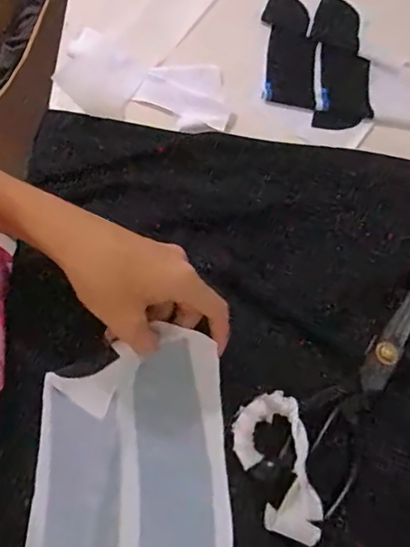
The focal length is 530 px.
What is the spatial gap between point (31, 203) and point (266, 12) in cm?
38.0

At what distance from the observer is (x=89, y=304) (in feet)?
1.161

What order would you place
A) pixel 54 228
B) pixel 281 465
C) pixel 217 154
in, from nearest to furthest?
pixel 54 228 < pixel 281 465 < pixel 217 154

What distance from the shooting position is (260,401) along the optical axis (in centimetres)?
41.4

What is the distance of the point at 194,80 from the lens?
50.7cm

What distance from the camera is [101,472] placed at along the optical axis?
1.290ft

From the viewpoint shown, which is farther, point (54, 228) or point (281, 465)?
point (281, 465)

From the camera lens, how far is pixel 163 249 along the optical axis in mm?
368

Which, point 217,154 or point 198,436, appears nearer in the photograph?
point 198,436

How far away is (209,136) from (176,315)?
17.7 cm

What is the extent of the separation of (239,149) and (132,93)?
0.381 ft

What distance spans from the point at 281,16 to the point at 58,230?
382mm

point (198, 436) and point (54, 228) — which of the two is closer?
point (54, 228)

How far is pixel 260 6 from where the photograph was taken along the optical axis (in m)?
0.568

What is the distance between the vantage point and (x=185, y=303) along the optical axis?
14.63 inches

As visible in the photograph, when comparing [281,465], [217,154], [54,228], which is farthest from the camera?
[217,154]

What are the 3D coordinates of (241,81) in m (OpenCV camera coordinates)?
(0.035, -0.196, 0.520)

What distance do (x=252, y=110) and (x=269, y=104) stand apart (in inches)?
0.80

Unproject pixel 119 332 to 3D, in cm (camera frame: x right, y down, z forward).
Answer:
(-5.9, 3.7, 36.1)

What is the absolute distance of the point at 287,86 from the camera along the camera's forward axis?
52.9 centimetres

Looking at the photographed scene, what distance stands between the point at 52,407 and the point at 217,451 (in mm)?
121

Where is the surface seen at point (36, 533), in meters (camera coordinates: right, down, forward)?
(-0.115, 0.169, 0.373)

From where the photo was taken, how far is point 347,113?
1.717ft
